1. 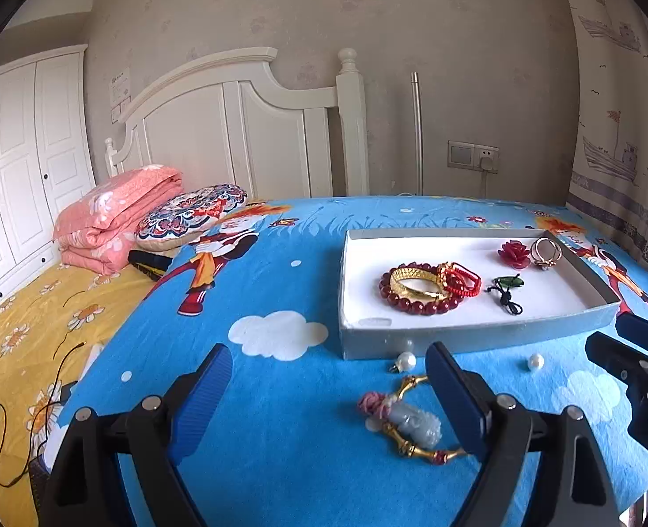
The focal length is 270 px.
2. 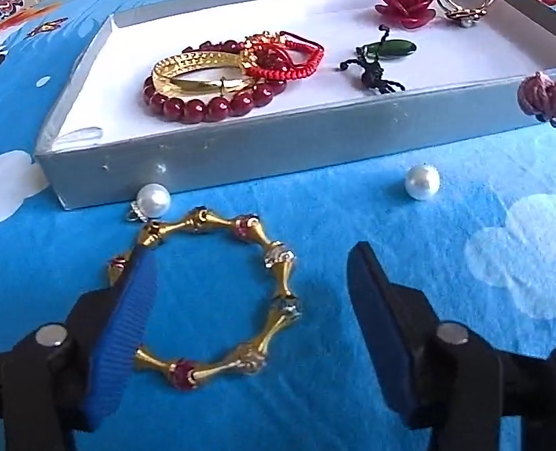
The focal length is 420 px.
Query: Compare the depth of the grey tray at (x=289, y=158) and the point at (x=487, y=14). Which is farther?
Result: the point at (x=487, y=14)
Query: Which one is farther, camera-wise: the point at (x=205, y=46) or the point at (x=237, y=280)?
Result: the point at (x=205, y=46)
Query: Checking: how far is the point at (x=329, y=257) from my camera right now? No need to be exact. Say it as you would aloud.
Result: one hundred fifty millimetres
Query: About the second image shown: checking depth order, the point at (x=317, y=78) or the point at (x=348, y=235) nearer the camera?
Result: the point at (x=348, y=235)
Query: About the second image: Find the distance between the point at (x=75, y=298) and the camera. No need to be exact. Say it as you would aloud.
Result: one hundred forty-seven millimetres
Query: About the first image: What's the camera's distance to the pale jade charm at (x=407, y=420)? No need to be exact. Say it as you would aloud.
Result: one hundred thirty-three millimetres
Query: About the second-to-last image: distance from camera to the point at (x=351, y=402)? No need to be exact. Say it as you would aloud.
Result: one hundred sixty-five millimetres
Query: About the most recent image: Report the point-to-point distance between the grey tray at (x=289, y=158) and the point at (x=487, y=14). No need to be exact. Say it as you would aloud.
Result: two hundred seventeen millimetres
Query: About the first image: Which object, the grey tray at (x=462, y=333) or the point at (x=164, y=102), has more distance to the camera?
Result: the point at (x=164, y=102)
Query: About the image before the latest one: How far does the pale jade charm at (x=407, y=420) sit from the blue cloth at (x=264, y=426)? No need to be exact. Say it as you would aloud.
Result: ninety-one millimetres
